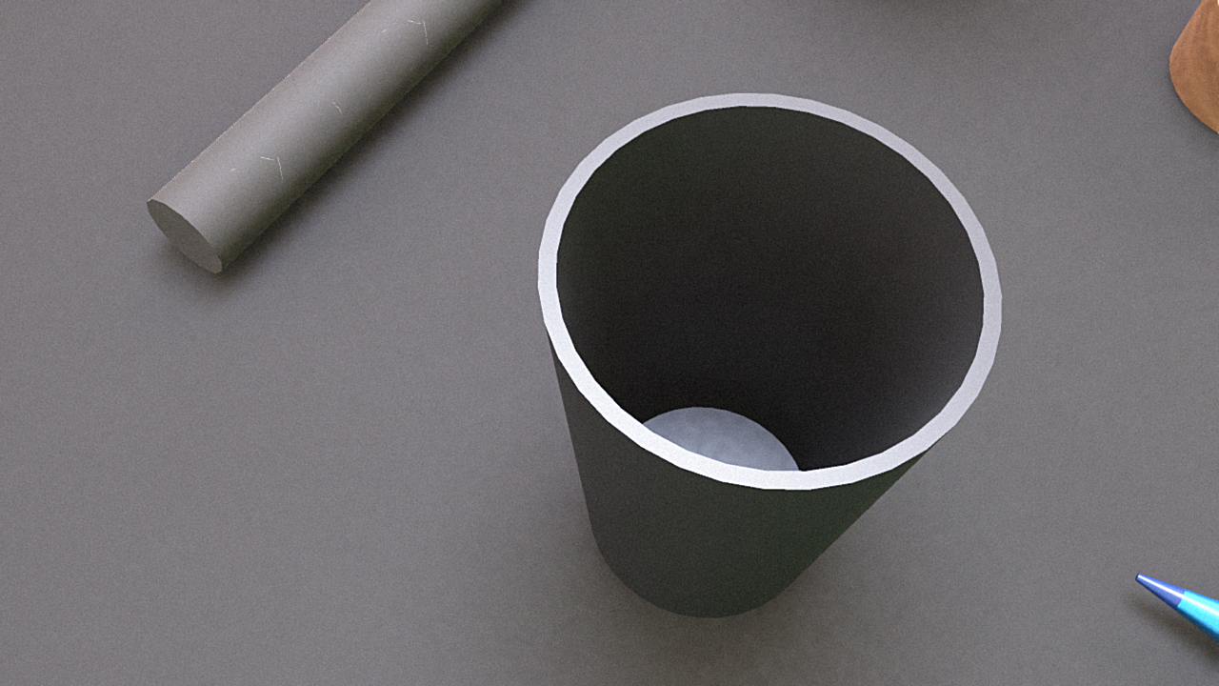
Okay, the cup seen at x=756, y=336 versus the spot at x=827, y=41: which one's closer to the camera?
The cup seen at x=756, y=336.
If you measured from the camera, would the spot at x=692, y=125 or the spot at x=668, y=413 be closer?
The spot at x=692, y=125.
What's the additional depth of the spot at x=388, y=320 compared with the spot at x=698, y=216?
7.2cm.
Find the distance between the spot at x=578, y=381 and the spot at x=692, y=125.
5.9cm.
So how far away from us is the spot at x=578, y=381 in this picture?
20.6cm.
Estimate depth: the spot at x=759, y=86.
37.4cm.
